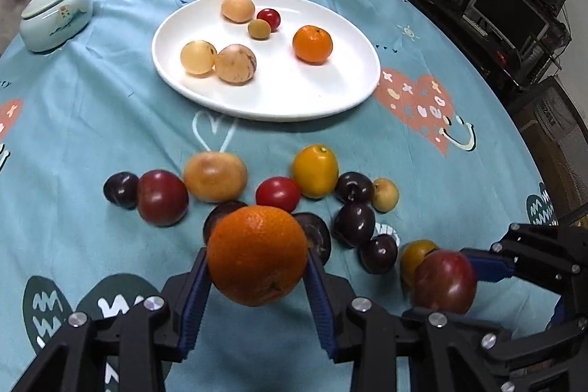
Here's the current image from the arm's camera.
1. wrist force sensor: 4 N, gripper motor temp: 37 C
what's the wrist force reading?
4 N
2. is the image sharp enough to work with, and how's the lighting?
Reasonably sharp and evenly lit, with the objects on the table easy to make out.
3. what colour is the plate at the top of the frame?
white
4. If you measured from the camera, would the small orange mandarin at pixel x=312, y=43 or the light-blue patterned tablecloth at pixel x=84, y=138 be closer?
The light-blue patterned tablecloth
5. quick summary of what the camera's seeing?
Gripper jaws around an orange fruit over a table with more assorted fruit scattered about, some of it on a plate.
